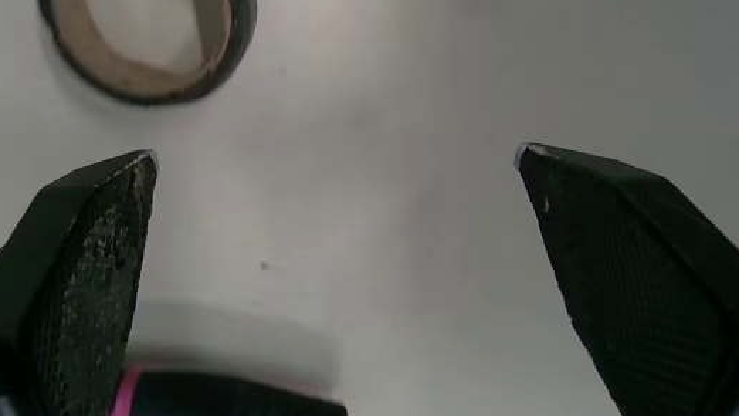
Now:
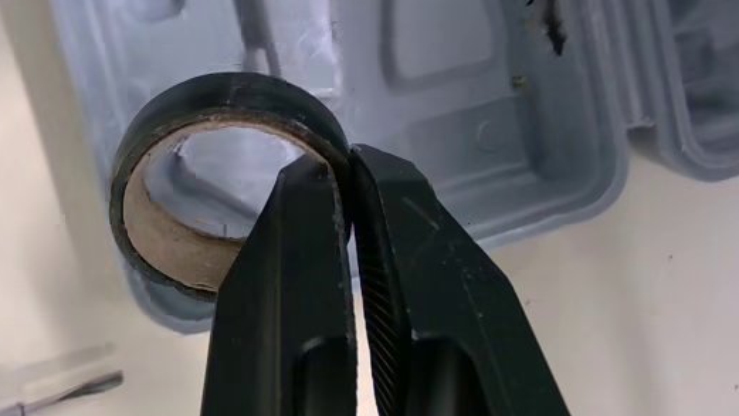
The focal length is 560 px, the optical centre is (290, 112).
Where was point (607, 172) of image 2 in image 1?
out of view
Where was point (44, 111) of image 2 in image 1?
out of view
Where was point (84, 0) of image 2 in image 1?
out of view
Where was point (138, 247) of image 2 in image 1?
on the gripper
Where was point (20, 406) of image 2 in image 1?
out of view
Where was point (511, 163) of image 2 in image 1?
out of view
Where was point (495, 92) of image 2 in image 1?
out of view
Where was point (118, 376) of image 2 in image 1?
out of view
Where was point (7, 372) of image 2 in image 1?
out of view
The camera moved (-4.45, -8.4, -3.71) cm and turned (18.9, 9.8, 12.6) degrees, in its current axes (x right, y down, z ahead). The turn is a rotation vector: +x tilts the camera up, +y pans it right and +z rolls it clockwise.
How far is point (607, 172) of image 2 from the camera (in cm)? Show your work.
In image 1: out of view, so can't triangulate
Estimated depth ~ 12.7 cm
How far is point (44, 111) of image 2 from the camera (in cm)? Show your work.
In image 1: out of view, so can't triangulate
Estimated depth ~ 12.3 cm
